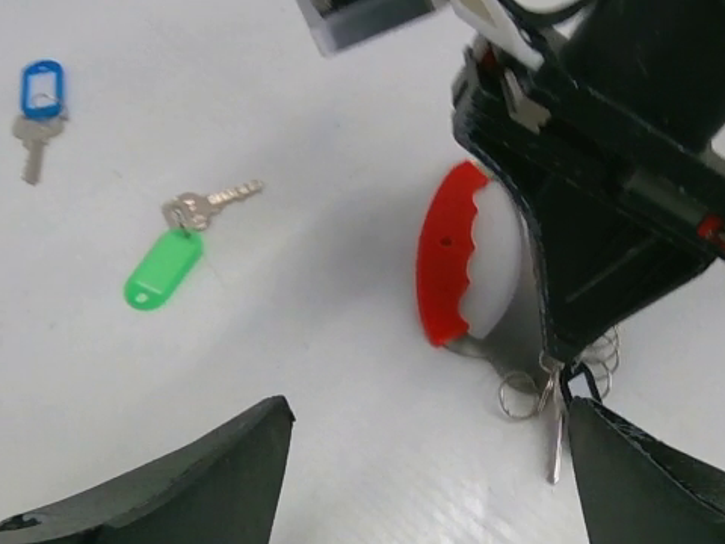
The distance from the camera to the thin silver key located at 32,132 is 32 cm.
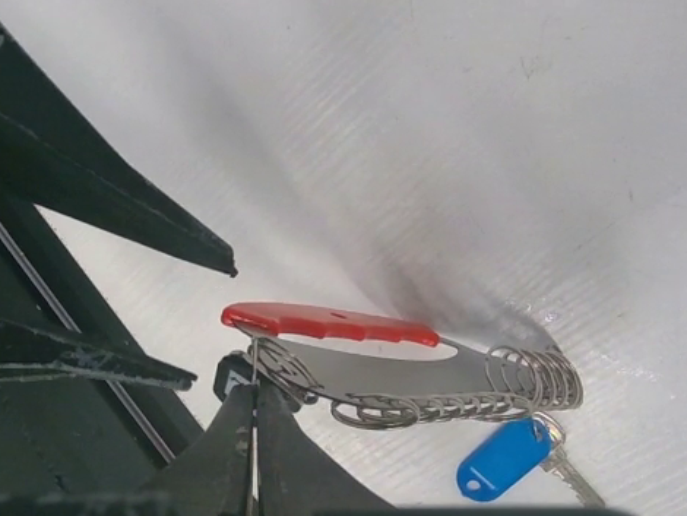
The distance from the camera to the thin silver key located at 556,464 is 25 cm.
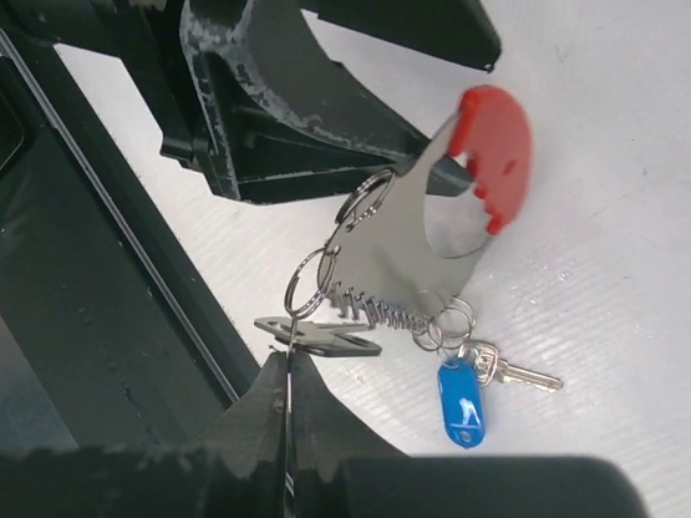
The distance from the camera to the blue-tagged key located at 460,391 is 25 cm.
